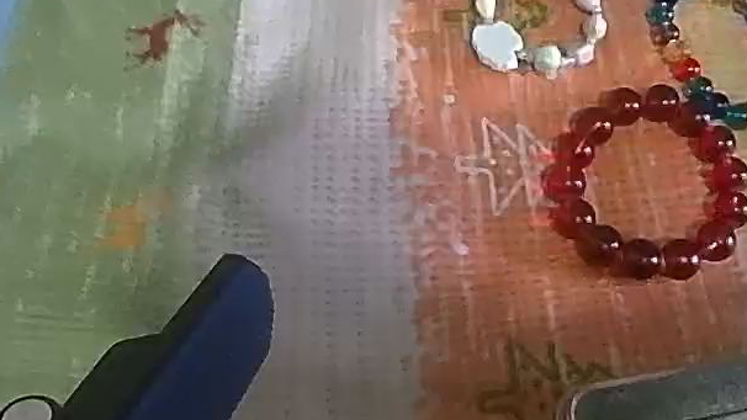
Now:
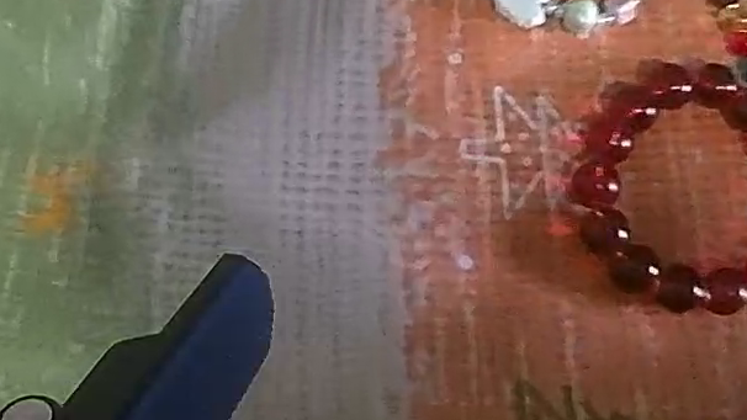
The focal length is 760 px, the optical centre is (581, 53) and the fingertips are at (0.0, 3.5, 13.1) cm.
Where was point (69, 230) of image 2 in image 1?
[139, 246]
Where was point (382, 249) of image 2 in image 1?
[396, 241]
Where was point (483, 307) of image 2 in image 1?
[479, 284]
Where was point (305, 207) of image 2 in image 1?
[333, 213]
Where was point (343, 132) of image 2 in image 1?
[361, 155]
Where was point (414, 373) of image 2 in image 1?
[423, 338]
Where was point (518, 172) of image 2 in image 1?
[503, 179]
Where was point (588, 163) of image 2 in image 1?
[560, 169]
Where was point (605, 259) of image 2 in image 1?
[577, 242]
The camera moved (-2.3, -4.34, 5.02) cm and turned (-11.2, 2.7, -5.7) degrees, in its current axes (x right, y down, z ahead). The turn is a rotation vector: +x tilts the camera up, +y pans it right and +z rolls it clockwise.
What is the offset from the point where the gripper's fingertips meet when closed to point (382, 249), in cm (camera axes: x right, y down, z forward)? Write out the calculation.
In image 1: (396, 241)
Lens distortion: small
Without the rotation = (396, 241) rotated by (11.2, -2.7, 5.7) degrees = (353, 70)
Parallax in y = 70 - 249 = -179 px
Pixels from centre = 70 - 53 = 17 px
Depth = (focal length * move down - pixels from centre * move ahead) / parallax = (760 * (-4.34) - 17 * 5.02) / (-179) = (-3298.4 - 85.34) / (-179) = -3383.74 / (-179) = 18.9 cm
Right of the camera ~ -5.2 cm
Down from the camera ~ 5.1 cm
From the fingertips = (right, down, depth) - fingertips = (-5.2, 5.1, 18.9) - (0.0, 3.5, 13.1) = (-5.2, 1.6, 5.8) cm
Between the fingers? no
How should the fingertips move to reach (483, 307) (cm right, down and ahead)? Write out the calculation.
In image 1: (479, 284)
Lens distortion: small
Without the rotation = (479, 284) rotated by (11.2, -2.7, 5.7) degrees = (432, 118)
Parallax in y = 118 - 307 = -189 px
Pixels from centre = 118 - 53 = 65 px
Depth = (focal length * move down - pixels from centre * move ahead) / parallax = (760 * (-4.34) - 65 * 5.02) / (-189) = (-3298.4 - 326.3) / (-189) = -3624.7 / (-189) = 19.2 cm
Right of the camera ~ -2.6 cm
Down from the camera ~ 6.7 cm
From the fingertips = (right, down, depth) - fingertips = (-2.6, 6.7, 19.2) - (0.0, 3.5, 13.1) = (-2.6, 3.2, 6.1) cm
Between the fingers? no
